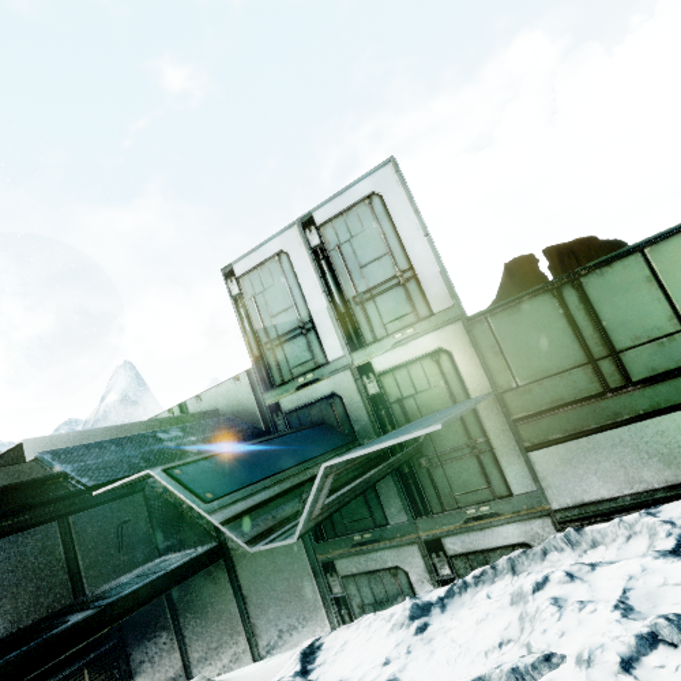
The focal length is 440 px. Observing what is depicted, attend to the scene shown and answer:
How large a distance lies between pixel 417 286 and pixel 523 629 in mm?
4210

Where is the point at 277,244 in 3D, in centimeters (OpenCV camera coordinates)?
(-111, -165, 748)

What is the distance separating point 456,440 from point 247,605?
4836mm

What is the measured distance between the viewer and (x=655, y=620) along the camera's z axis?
3082 mm

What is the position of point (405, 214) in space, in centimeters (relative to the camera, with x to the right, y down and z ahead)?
(93, -185, 655)

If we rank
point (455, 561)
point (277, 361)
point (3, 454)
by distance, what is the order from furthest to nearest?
point (277, 361) → point (455, 561) → point (3, 454)

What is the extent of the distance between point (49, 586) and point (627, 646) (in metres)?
7.70

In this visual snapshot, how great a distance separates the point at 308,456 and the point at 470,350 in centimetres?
262

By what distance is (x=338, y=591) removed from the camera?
22.4 feet

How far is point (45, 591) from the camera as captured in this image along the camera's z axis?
647cm

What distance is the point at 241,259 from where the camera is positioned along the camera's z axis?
25.6 feet

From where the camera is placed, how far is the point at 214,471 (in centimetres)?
429

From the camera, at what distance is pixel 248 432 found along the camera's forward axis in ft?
23.5

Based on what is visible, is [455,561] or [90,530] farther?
[90,530]

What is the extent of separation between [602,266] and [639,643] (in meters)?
3.88

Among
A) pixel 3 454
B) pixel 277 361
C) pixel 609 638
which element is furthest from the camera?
pixel 277 361

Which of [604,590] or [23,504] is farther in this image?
[23,504]

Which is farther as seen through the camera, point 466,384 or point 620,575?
point 466,384

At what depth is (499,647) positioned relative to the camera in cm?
403

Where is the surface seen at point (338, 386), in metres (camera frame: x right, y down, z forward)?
(-0.05, 0.72, 6.91)

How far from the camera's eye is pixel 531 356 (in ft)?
18.5

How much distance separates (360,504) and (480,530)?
1733 mm

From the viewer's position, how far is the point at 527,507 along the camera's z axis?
574 centimetres
